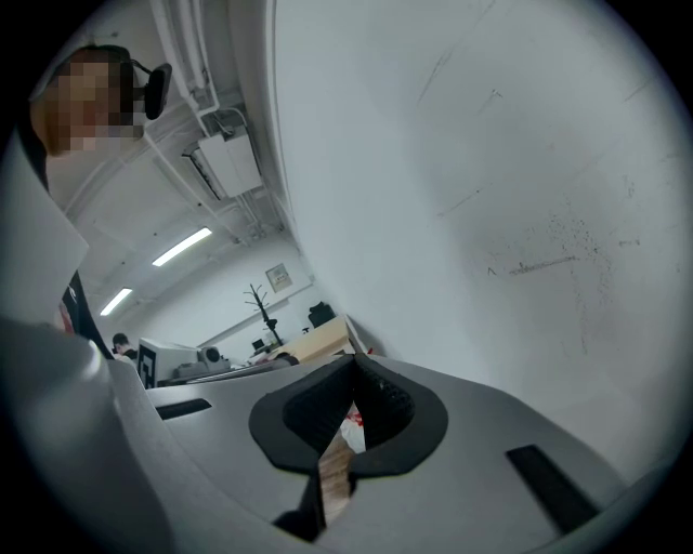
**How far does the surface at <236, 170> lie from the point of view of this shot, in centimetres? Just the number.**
138.2

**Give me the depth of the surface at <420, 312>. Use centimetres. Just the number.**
45.5

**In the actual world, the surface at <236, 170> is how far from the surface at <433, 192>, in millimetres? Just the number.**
2040

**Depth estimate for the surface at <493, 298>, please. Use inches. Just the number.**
9.1

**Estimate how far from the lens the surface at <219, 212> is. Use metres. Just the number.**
1.871

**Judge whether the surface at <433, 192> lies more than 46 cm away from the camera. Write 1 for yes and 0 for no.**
0

